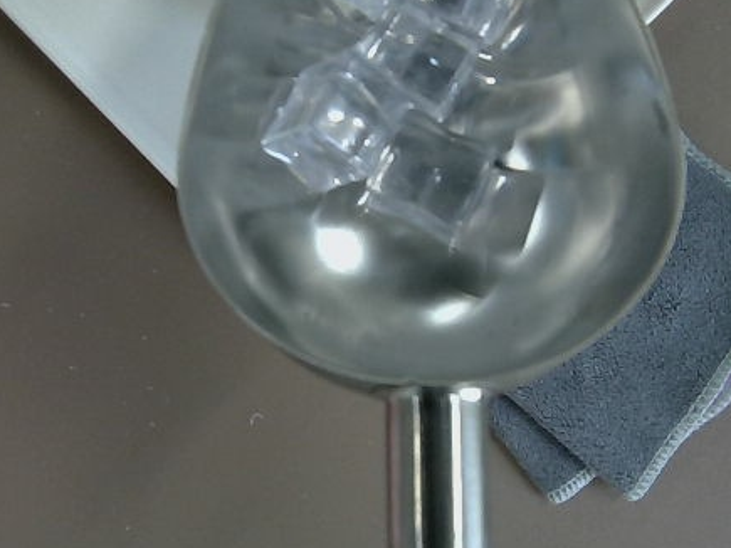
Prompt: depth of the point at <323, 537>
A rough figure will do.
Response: 30 cm

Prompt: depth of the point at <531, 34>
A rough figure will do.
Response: 15 cm

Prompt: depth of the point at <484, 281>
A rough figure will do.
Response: 13 cm

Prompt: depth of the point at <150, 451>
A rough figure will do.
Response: 30 cm

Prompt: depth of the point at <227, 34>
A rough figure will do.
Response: 16 cm

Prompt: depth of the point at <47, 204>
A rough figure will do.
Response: 30 cm

